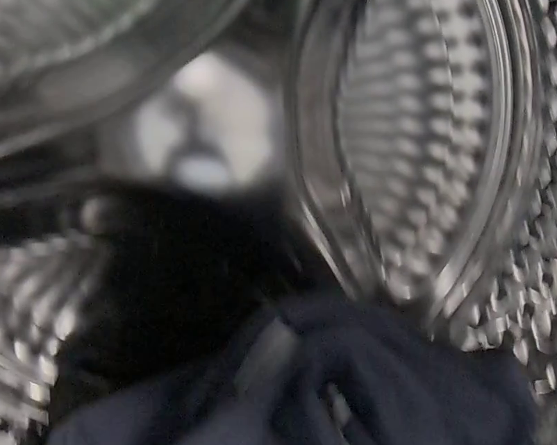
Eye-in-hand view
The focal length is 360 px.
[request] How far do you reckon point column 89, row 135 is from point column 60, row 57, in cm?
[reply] approx 4.2 cm
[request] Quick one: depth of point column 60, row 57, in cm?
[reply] Close to 15.8 cm.
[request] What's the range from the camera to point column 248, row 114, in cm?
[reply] Around 19.0 cm.
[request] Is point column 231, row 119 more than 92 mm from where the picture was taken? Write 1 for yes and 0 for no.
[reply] 1
